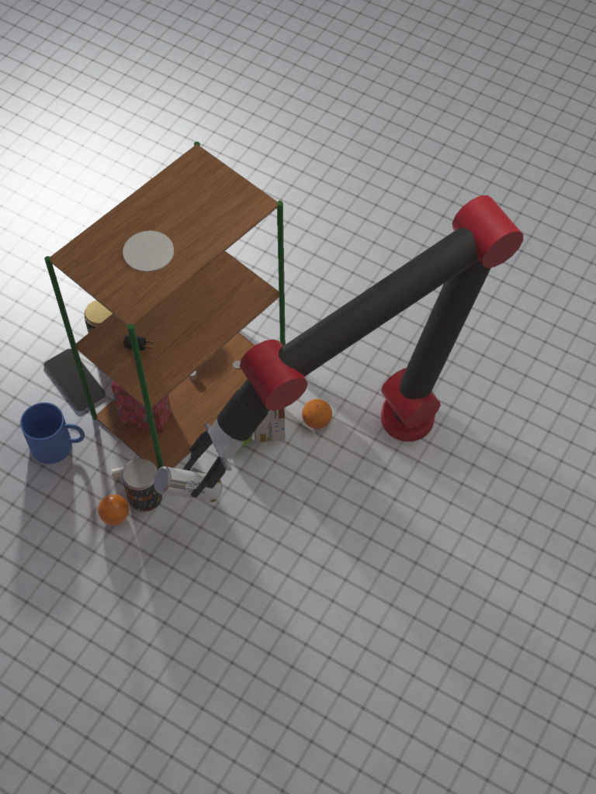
how far away is the coaster at (148, 251) from the camera in this shot
Give it in m. Digits only.
2.11
Straight-line distance, the can at (184, 484) to the mug at (48, 433)? Give it in m. Digits only.
0.47
quick q: the surface at (276, 150) farther from cam than the can at (184, 484)? (yes/no)
Yes.
Next, the distance between the coaster at (148, 251) and the surface at (276, 150). Give it in m. Digits only.
0.99
